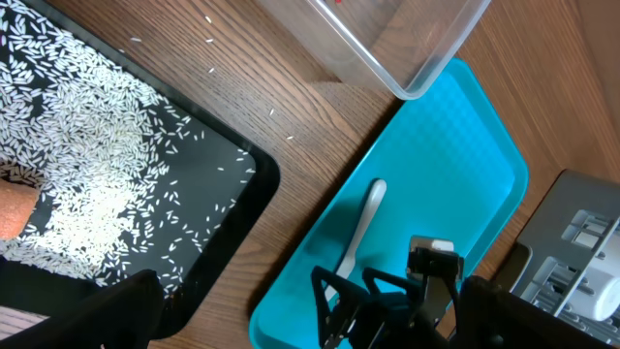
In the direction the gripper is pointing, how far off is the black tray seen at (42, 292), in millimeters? 101
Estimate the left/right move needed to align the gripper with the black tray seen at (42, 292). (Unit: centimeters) 20.2 left
